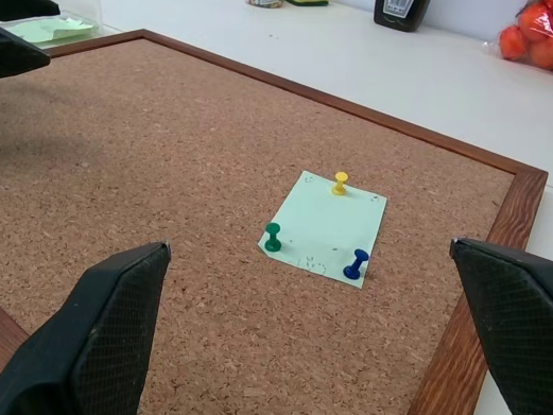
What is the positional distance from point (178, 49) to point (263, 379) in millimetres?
336

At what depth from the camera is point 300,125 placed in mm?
293

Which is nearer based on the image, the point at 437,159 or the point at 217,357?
the point at 217,357

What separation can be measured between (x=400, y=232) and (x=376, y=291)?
0.148ft

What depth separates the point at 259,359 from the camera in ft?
0.470

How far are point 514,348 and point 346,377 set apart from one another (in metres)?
0.075

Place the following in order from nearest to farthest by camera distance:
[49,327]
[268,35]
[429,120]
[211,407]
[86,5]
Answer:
[49,327] < [211,407] < [429,120] < [86,5] < [268,35]

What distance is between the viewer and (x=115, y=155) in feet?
0.772

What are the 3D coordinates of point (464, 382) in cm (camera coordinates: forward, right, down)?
(14.4, 6.6, 6.1)

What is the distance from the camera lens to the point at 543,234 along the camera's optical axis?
0.808 feet

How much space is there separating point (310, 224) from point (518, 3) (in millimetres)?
561

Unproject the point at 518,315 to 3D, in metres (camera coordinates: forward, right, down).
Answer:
(0.076, 0.044, 0.020)

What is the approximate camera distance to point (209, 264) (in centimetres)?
17.6

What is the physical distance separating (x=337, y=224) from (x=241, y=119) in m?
0.121

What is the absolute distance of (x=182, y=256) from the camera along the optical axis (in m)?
0.179

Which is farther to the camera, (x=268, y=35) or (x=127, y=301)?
(x=268, y=35)

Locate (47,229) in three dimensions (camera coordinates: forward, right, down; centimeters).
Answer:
(18.2, -10.2, 1.0)

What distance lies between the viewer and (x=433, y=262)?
194 millimetres

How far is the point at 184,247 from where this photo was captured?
182 mm

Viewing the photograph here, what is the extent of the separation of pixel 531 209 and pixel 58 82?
0.327m

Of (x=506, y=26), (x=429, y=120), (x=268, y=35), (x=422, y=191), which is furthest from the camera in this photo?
(x=506, y=26)

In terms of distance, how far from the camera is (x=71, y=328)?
0.203 feet

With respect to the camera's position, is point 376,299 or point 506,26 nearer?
point 376,299
